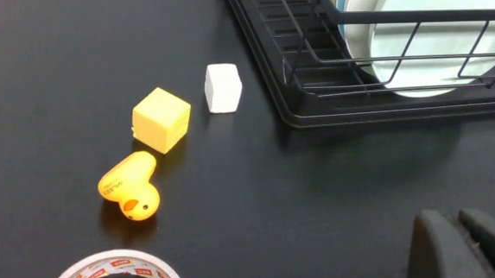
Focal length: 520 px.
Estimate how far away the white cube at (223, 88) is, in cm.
52.0
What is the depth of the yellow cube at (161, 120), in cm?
48.4
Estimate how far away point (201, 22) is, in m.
0.634
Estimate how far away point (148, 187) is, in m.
0.404
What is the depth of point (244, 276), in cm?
39.4
